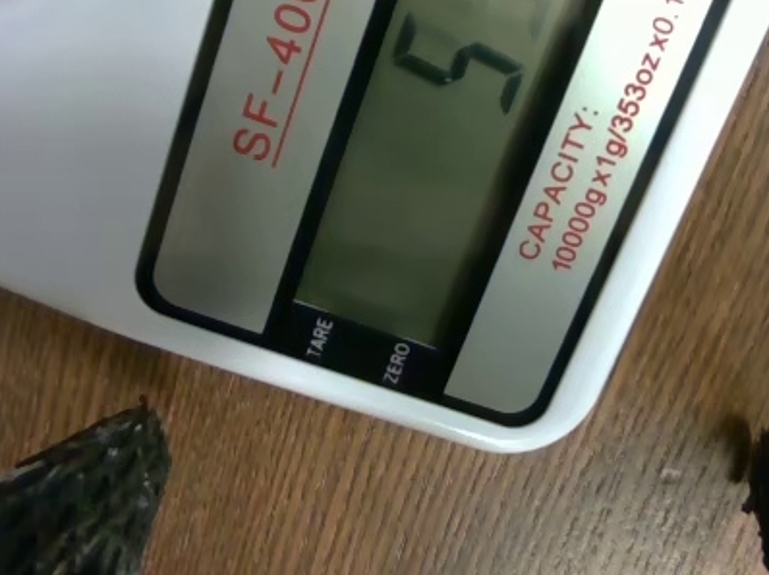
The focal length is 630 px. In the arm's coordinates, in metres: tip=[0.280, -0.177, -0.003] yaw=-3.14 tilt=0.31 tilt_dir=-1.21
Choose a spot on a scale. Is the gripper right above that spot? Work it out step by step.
Scale: pixel (296, 118)
Going straight down, the gripper lands at: (469, 428)
Gap right in the picture ≈ -0.018 m
Gap up in the picture ≈ 0.050 m
Picture right, in the arm's axes = (cos(yaw), sin(yaw)) = (cos(-3.14), sin(-3.14)) = (-1.000, -0.002)
Picture up, in the arm's axes = (-sin(yaw), cos(yaw)) = (0.002, -1.000)
Move = gap right × picture right + gap up × picture up = -0.018 × (-1.000, -0.002) + 0.050 × (0.002, -1.000) = (0.018, -0.050) m
New position = tip + move = (0.280, -0.177) + (0.018, -0.050) = (0.298, -0.227) m
Distance to move = √(0.018² + (-0.050)²) = 0.053 m
Lined up (within 0.02 m)? 0.053 ≥ 0.02, so no
